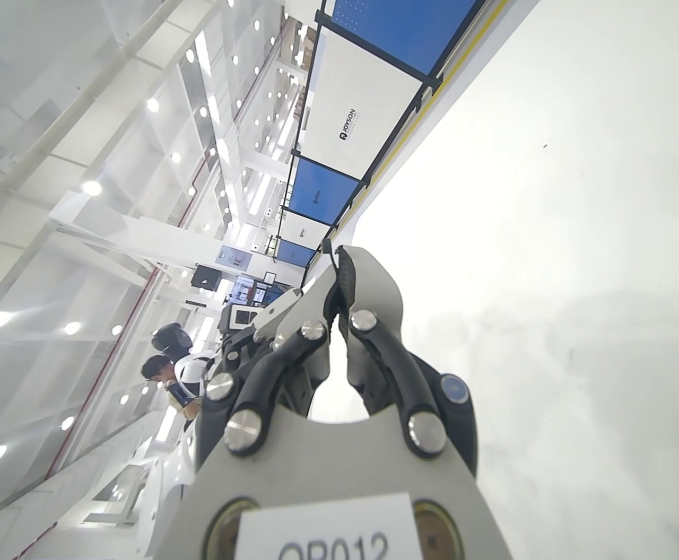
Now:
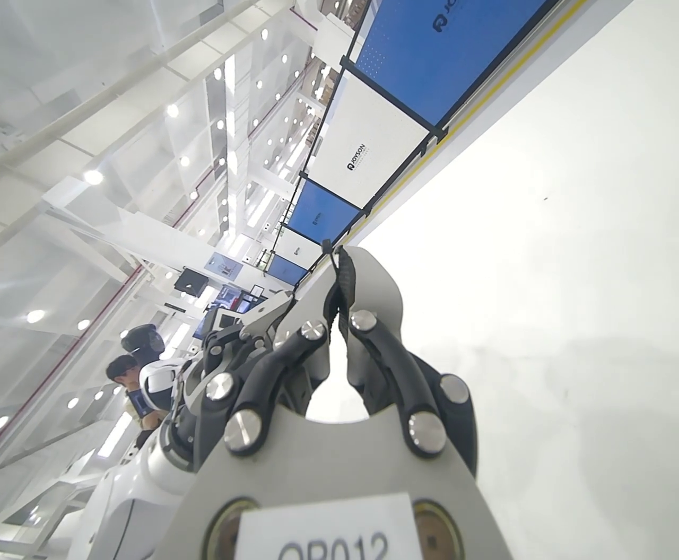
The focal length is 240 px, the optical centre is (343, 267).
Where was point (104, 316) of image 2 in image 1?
[134, 320]
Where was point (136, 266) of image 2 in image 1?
[152, 269]
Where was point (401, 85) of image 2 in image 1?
[385, 33]
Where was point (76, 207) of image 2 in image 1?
[82, 220]
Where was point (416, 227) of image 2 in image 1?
[412, 194]
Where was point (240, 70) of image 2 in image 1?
[213, 47]
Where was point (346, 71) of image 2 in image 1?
[323, 27]
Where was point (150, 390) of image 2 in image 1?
[187, 382]
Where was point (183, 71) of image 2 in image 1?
[154, 59]
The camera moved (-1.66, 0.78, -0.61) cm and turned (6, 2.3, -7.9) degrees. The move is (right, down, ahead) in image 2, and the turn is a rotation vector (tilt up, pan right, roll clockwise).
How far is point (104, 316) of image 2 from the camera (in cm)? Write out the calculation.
In image 1: (134, 320)
Lens distortion: too large to triangulate
Depth: about 591.8 cm
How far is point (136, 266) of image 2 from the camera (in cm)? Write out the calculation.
In image 1: (152, 269)
Lens distortion: small
Corrected for the turn = (152, 269) rotated by (-6, -2.3, 7.9) degrees = (135, 267)
Shift in x = 135 - 136 = -1 px, too small to triangulate
Depth: about 638.4 cm
